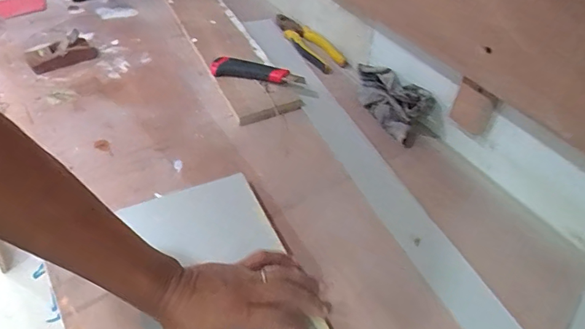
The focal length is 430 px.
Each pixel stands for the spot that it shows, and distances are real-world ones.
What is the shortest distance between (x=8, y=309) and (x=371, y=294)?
4.395 feet

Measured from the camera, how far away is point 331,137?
2.272 ft

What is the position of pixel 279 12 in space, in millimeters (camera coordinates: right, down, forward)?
(-28, -333, 948)

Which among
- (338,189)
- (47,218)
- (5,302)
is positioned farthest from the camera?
(5,302)

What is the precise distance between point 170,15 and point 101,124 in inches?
13.54

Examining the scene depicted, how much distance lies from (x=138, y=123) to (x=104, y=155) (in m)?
0.08

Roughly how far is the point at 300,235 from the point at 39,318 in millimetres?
1196

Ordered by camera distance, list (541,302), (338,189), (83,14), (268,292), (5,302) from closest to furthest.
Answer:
(268,292)
(541,302)
(338,189)
(83,14)
(5,302)

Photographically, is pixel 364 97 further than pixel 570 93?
Yes

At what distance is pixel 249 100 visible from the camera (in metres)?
0.71

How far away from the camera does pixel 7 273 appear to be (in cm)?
143.2

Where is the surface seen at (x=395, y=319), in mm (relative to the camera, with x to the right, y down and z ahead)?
(115, 174, 484)

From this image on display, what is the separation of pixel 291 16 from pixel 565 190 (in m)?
0.64

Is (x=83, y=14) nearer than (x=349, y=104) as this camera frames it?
No

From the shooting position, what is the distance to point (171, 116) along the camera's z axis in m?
0.72

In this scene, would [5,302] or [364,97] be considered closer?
[364,97]

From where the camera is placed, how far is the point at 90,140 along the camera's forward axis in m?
0.67

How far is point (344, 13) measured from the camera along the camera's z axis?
79.4 centimetres

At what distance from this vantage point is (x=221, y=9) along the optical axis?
0.93 metres

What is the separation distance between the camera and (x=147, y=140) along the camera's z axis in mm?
680

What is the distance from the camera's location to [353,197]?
0.61m

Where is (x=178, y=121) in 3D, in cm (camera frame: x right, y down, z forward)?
(-18.8, -7.0, 71.3)

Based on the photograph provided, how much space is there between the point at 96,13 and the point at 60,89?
0.925 feet
